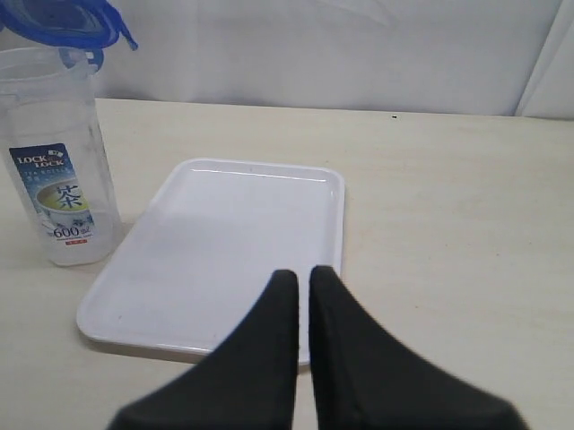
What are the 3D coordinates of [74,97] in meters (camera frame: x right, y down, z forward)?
(-0.148, -0.071, 0.314)

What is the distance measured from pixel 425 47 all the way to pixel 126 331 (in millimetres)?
541

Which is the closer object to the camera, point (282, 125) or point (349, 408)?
point (349, 408)

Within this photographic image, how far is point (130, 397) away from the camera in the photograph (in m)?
0.292

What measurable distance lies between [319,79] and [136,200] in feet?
1.136

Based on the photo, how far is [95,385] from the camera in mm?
298

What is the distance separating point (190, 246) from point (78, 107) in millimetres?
158

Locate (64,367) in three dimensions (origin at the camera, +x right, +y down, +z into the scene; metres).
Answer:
(-0.154, 0.118, 0.310)

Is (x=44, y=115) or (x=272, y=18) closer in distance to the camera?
(x=44, y=115)

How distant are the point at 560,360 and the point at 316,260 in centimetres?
19.9

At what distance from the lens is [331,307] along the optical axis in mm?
91

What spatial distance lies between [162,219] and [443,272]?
27.5 centimetres

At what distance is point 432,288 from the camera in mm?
380

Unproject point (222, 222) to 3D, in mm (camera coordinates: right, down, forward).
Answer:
(-64, 25, 449)

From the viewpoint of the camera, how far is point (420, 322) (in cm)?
34.9

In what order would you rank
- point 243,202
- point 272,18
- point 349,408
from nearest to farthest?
1. point 349,408
2. point 243,202
3. point 272,18

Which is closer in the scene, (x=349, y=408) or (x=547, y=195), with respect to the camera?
(x=349, y=408)

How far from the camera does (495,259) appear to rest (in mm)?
413

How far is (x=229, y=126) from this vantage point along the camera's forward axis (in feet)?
2.128

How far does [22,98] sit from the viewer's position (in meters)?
0.286

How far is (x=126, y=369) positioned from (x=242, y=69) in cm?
49.5

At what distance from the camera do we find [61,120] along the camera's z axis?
0.311m

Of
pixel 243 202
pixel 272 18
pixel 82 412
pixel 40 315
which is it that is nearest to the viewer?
pixel 82 412
